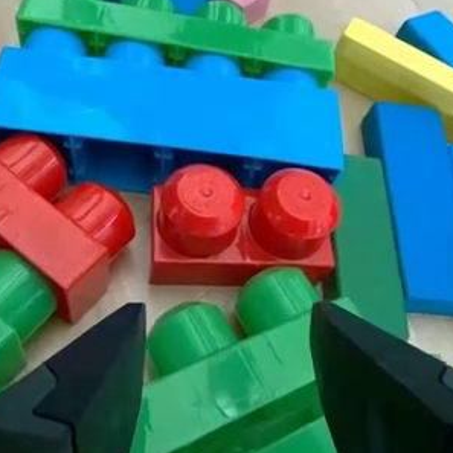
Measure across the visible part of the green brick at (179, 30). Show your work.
Physical size ≈ 12.4 cm
Endpoints: (22, 4), (332, 56)
Size in the image = √((332 − 22)² + (56 − 4)²) = 314 px
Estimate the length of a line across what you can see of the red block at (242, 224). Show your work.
Physical size ≈ 5.9 cm
Endpoints: (152, 223), (334, 227)
Size in the image = √((334 − 152)² + (227 − 223)²) = 182 px
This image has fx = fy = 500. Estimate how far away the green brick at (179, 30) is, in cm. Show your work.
Distance from the camera = focal length × physical size / size in the image = 500 × 12.4 / 314 = 19.7 cm
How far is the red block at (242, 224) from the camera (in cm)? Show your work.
Distance from the camera = focal length × physical size / size in the image = 500 × 5.9 / 182 = 16.2 cm
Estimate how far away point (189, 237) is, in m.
0.15
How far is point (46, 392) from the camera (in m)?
0.07
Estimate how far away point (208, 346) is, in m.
0.15
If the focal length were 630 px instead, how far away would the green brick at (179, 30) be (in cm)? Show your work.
Distance from the camera = focal length × physical size / size in the image = 630 × 12.4 / 314 = 24.9 cm
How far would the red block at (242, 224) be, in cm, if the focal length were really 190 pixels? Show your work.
Distance from the camera = focal length × physical size / size in the image = 190 × 5.9 / 182 = 6.2 cm
